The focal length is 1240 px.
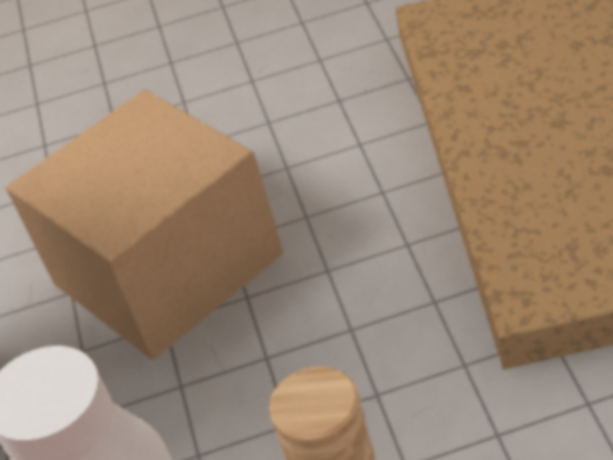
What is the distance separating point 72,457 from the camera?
317 millimetres

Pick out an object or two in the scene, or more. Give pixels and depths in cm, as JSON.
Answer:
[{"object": "cylinder", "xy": [330, 457], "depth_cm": 37.7}, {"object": "box", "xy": [596, 163], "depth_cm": 49.9}]

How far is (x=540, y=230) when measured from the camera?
18.87 inches

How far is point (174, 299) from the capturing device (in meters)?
0.49

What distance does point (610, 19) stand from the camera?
1.852 ft

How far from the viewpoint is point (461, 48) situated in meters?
0.57

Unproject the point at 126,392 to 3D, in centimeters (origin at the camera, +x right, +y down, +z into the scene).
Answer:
(-7.0, 6.4, 48.7)

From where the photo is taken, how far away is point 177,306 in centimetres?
49.2

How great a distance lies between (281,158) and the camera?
1.870 ft

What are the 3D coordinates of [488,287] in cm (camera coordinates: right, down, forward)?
(6.9, 2.2, 46.3)

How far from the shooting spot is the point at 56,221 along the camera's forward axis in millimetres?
476
